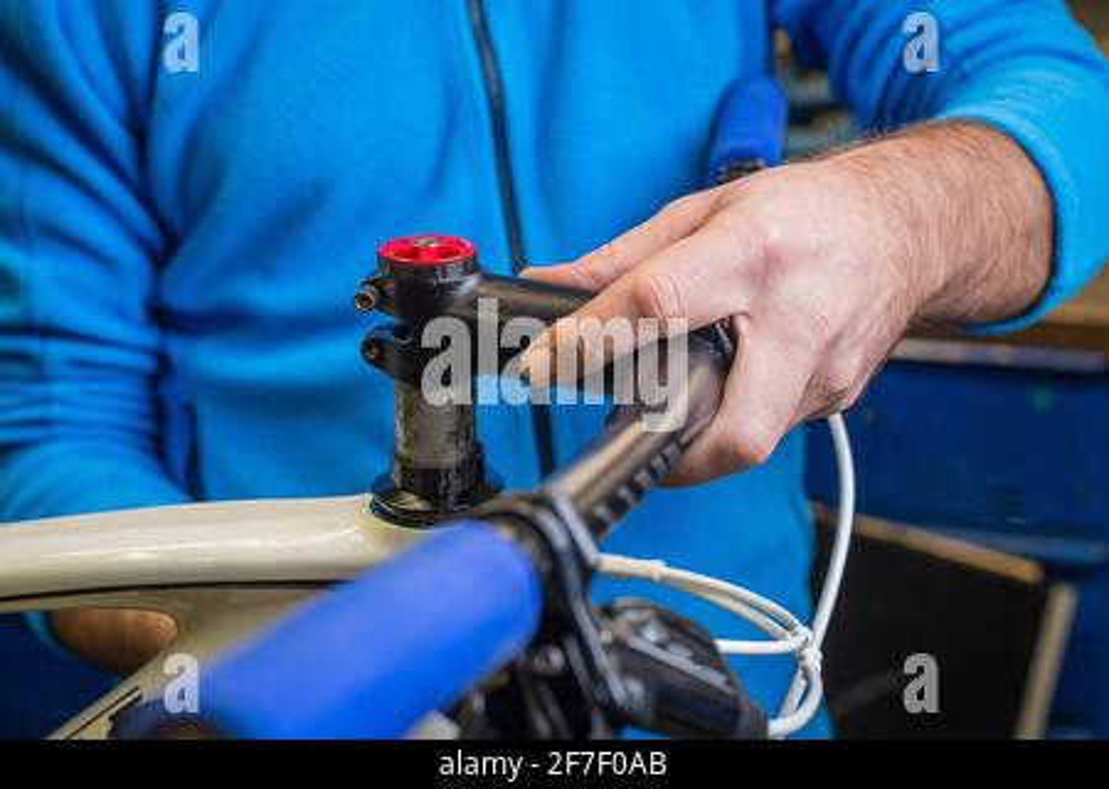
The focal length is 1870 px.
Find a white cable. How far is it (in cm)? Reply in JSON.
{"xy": [770, 610], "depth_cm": 68.3}
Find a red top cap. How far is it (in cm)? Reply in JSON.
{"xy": [427, 252], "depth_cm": 67.9}
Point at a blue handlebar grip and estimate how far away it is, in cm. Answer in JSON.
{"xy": [383, 644], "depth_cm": 45.2}
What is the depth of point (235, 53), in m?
0.879
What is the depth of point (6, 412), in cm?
90.1
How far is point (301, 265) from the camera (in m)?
0.896
